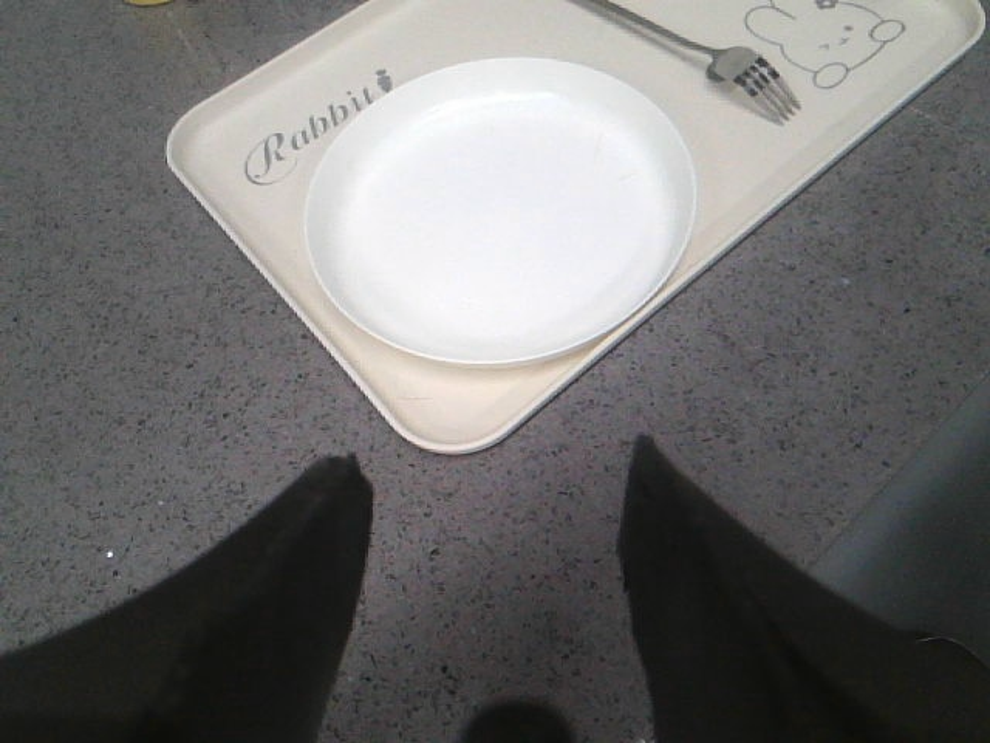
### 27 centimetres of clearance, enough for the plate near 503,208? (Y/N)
Y

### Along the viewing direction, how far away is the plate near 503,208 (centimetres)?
approximately 37.3 centimetres

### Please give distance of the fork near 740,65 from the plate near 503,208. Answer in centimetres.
approximately 15.2 centimetres

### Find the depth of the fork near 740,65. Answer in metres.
approximately 0.404 metres

